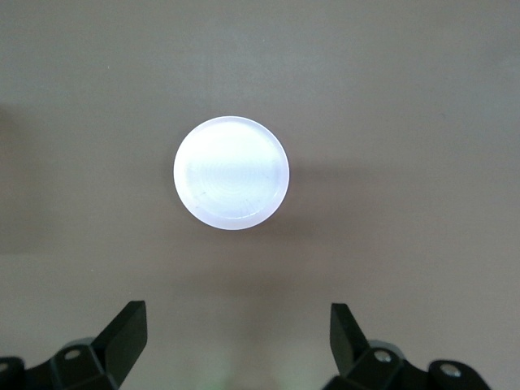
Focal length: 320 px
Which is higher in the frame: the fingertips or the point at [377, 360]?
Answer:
The fingertips
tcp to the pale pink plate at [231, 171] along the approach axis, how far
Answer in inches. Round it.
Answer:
14 inches
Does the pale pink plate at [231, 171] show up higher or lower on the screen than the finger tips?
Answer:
Higher
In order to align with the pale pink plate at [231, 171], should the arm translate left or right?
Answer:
Left
